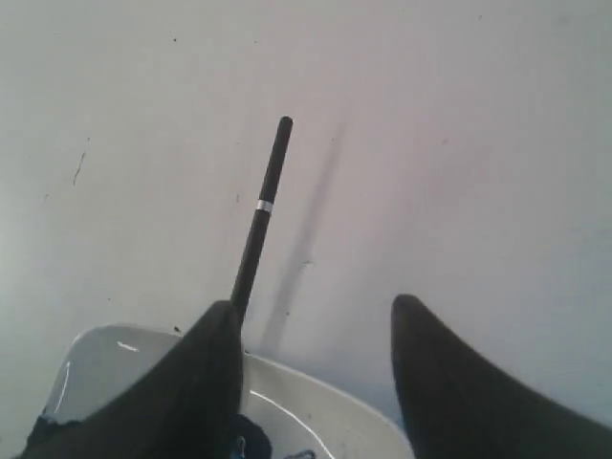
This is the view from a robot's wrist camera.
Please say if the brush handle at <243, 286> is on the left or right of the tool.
My answer: left.
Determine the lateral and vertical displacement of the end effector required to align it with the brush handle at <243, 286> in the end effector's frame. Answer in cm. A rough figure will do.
Go 4 centimeters left and 8 centimeters down.
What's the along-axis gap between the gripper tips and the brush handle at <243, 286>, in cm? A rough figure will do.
That'd be 16 centimeters.
